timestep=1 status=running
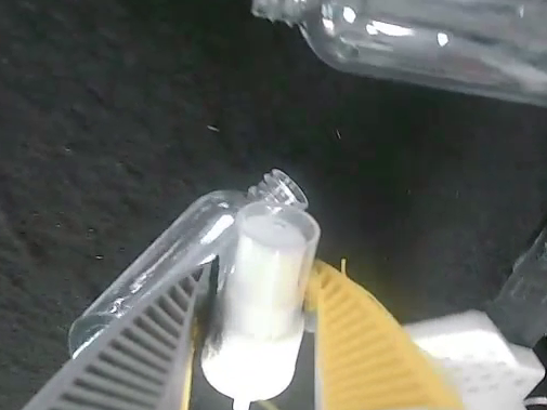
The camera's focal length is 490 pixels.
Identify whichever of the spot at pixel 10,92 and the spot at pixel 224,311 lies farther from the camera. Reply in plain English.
The farther one is the spot at pixel 10,92.
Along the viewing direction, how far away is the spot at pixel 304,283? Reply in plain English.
The camera is 4.8 inches from the spot at pixel 304,283.
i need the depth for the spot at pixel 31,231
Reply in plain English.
Close to 8.8 inches.
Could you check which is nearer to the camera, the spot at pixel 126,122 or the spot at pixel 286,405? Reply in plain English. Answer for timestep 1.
Looks like the spot at pixel 126,122.
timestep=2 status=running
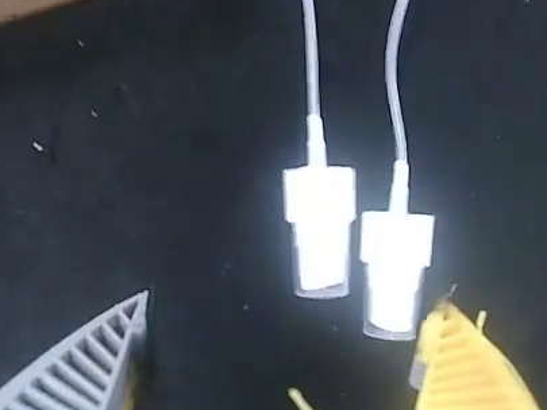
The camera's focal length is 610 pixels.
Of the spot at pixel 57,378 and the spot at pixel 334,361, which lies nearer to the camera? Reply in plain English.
The spot at pixel 57,378 sits closer.
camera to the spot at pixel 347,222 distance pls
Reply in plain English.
Around 8.5 inches.
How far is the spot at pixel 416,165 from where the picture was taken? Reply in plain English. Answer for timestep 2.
Estimated at 9.2 inches.
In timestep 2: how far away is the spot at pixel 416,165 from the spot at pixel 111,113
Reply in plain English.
roughly 4.4 inches
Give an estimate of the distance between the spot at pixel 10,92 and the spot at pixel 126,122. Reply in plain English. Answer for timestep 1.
The distance is about 1.8 inches.
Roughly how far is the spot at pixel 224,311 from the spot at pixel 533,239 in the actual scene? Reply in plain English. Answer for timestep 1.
Roughly 6.3 inches in a straight line.
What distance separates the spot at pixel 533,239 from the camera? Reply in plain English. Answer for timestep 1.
It's about 8.6 inches away.
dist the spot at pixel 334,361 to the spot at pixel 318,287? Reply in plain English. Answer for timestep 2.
About 1.1 inches apart.
